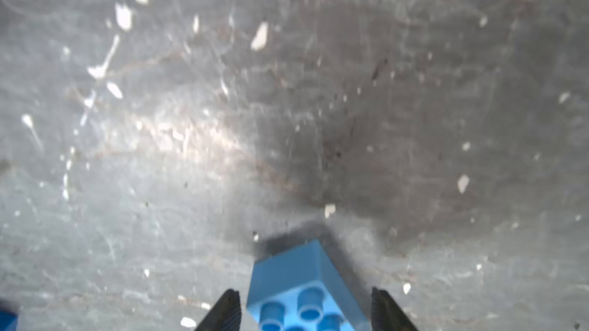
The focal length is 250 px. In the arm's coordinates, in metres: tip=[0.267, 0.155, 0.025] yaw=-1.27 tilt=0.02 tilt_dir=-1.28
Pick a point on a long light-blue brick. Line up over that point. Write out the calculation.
Long light-blue brick: pixel (310, 305)
Where the gripper would land: (311, 301)
Offset right in the image ≈ -0.001 m
Offset up in the image ≈ 0.004 m
Image right, in the arm's axes = (cos(yaw), sin(yaw)) = (cos(-1.27), sin(-1.27)) = (0.296, -0.955)
Image up, in the arm's axes = (-sin(yaw), cos(yaw)) = (0.955, 0.296)
Move = offset right × image right + offset up × image up = -0.001 × (0.296, -0.955) + 0.004 × (0.955, 0.296) = (0.004, 0.002) m
Target = tip + move = (0.267, 0.155) + (0.004, 0.002) = (0.271, 0.157) m
Length of the move = √(0.004² + 0.002²) = 0.004 m
Lined up before the move (within 0.02 m)? 0.004 < 0.02, so yes
